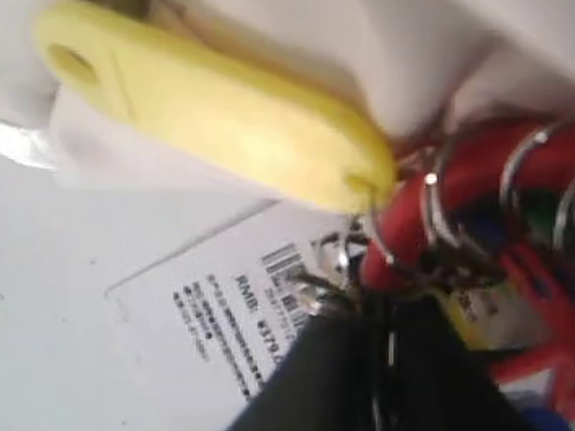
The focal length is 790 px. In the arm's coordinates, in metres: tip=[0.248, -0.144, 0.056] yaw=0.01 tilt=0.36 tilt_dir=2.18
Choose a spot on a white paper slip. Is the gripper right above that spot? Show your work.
White paper slip: at (221, 303)
Spot straight below the gripper: (376, 351)
Gap right in the image: about -0.042 m
Gap up in the image: about -0.007 m (measured parallel to the ground, though from here the point appears above the landing spot)
Image right, in the arm's axes = (cos(yaw), sin(yaw)) = (cos(0.01), sin(0.01)) = (1.000, 0.010)
Image up, in the arm's axes = (-sin(yaw), cos(yaw)) = (-0.010, 1.000)
Move = gap right * image right + gap up * image up = -0.042 * (1.000, 0.010) + (-0.007) * (-0.010, 1.000) = (-0.042, -0.007) m
New position = tip + move = (0.248, -0.144) + (-0.042, -0.007) = (0.206, -0.151) m
Length of the move = sqrt((-0.042)^2 + (-0.007)^2) = 0.043 m
Lined up (within 0.02 m)? 0.043 >= 0.02, so no
